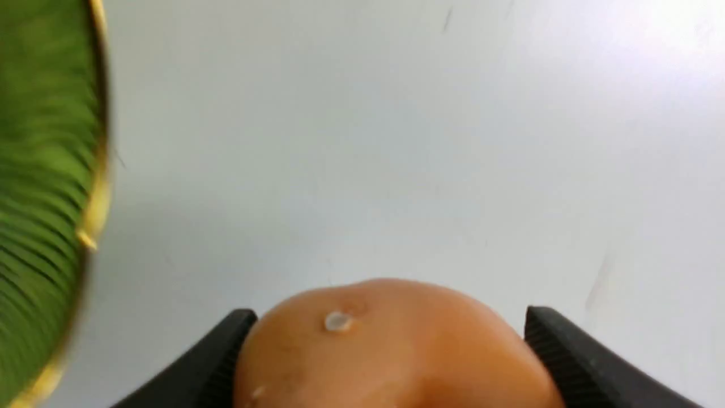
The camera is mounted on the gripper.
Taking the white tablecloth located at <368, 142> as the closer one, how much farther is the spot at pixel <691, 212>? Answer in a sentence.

My estimate is 3.9 cm.

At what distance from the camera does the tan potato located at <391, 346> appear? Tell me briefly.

7.1 cm, roughly.

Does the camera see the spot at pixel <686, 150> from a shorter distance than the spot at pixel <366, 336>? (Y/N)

N

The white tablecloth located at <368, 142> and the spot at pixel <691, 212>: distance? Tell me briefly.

Best guess: 12.3 cm.

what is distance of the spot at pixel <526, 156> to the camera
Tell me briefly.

15.7 cm or so.

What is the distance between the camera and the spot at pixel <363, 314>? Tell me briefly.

7.5 cm.

